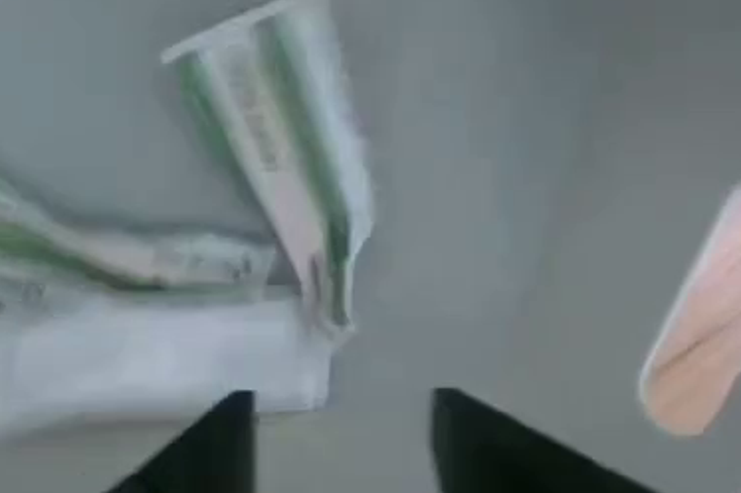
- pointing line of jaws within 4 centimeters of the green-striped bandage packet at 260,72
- No
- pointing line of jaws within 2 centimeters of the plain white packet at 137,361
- No
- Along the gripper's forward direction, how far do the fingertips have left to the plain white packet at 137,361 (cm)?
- 5.5 centimeters more.
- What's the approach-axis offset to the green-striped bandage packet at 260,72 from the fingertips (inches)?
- About 2.2 inches, forward only.
